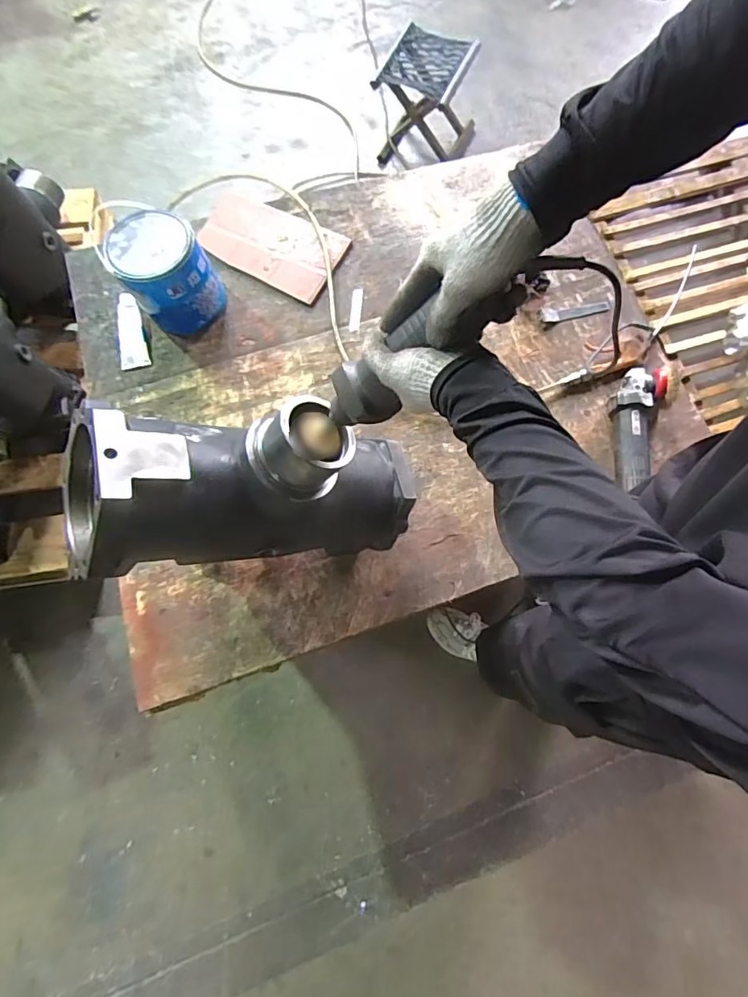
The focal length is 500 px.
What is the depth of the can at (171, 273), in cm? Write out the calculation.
Edges: (121, 216), (216, 322)
Physical size: about 26.6 cm
Size in the image = sqrt((216 - 121)^2 + (322 - 216)^2) = 142 px
Depth = focal length * physical size / size in the image = 500 * 26.6 / 142 = 93.7 cm
